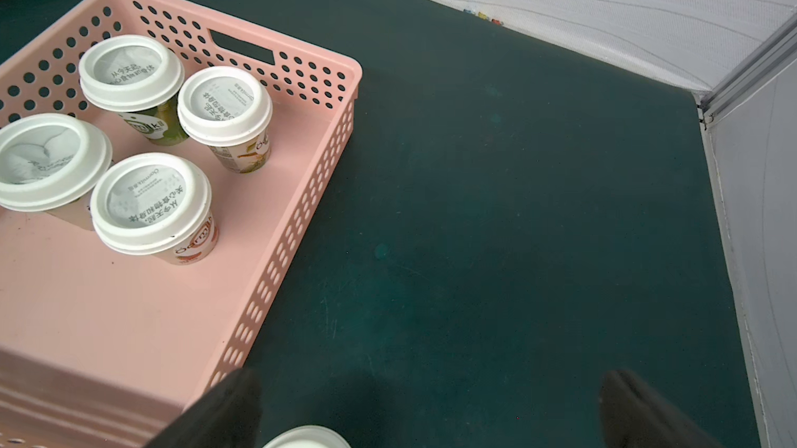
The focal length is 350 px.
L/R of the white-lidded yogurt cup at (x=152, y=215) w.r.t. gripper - left
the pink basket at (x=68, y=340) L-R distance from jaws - left by 11 in
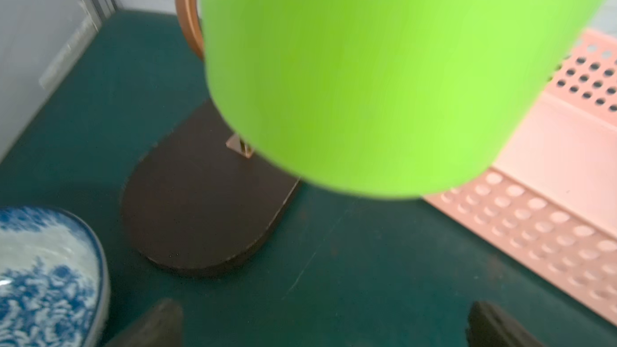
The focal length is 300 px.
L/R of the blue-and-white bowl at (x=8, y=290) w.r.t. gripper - left
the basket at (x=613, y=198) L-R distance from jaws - right by 11 in
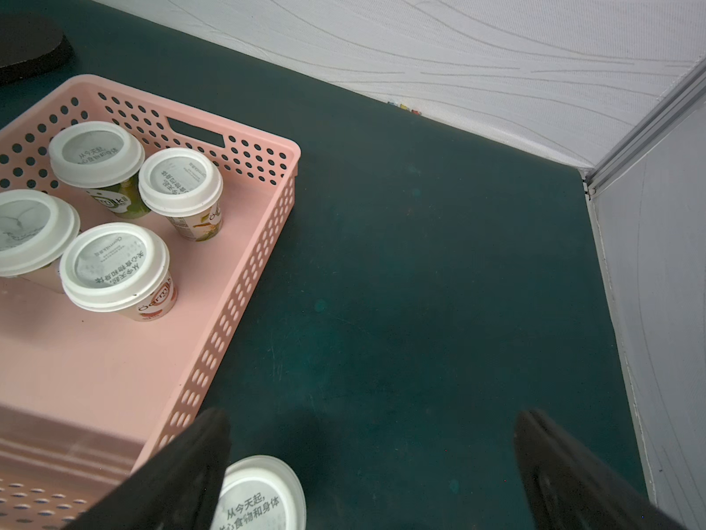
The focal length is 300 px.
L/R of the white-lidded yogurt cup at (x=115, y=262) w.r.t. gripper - left
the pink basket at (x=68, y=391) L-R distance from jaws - left by 10 in
